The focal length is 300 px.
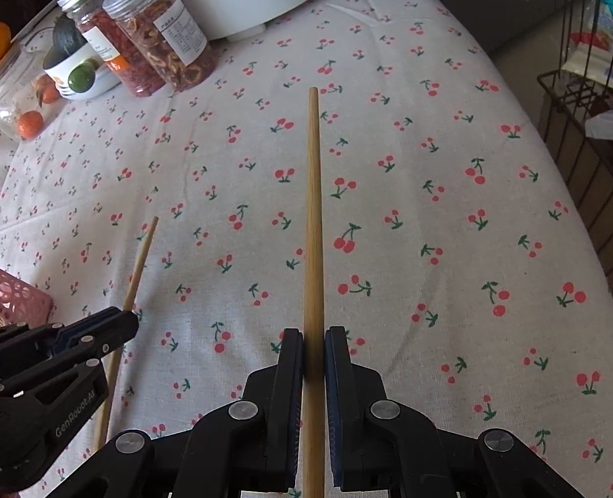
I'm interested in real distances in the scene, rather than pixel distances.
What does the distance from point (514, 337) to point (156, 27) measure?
0.336 m

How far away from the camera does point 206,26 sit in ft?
0.957

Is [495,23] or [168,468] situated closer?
[168,468]

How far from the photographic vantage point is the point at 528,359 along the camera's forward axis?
14.2 cm

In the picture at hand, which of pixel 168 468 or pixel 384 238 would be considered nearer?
pixel 168 468

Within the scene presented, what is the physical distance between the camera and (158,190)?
268 millimetres

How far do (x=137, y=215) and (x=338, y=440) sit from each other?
0.246 meters

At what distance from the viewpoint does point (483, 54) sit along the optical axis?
9.18 inches

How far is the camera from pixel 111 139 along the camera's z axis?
321 millimetres

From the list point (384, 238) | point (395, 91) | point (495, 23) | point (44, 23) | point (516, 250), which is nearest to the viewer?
point (516, 250)

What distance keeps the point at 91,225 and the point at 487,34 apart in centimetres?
69.1

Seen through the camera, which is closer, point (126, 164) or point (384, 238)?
point (384, 238)

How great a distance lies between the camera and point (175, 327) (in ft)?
0.698

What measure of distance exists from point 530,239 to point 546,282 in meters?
0.025

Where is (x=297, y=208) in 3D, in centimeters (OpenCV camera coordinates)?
(-0.6, -2.5, 22.1)

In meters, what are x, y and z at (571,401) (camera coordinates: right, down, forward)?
(0.123, 0.072, 0.125)

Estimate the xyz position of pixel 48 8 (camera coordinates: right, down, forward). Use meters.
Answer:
(-0.425, -0.385, 0.380)

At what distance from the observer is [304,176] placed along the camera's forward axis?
22.9 centimetres

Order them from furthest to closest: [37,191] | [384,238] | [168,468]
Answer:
[37,191] → [384,238] → [168,468]

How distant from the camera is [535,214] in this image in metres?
0.169

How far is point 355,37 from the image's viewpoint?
0.272 meters

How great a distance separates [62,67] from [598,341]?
1.704ft

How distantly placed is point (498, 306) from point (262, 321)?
124 mm
